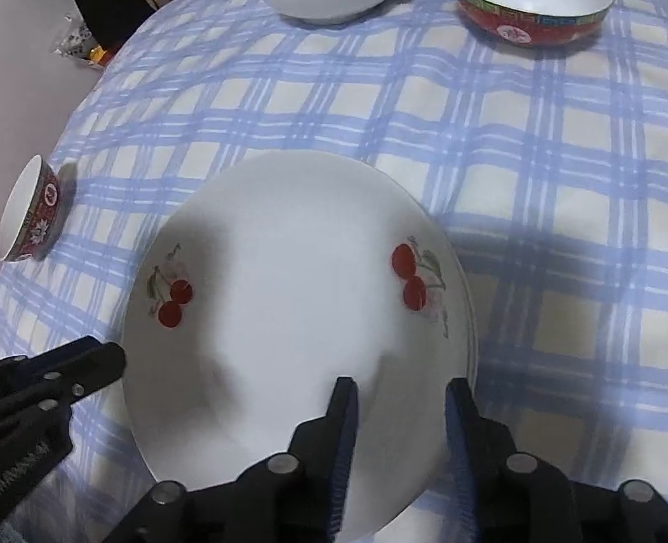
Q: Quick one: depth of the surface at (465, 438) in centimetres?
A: 8.5 cm
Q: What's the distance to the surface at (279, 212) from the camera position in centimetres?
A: 18.7 cm
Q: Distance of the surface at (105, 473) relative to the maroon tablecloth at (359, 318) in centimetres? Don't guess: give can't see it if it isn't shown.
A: can't see it
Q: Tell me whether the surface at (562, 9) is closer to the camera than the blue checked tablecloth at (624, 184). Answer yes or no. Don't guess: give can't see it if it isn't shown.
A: no
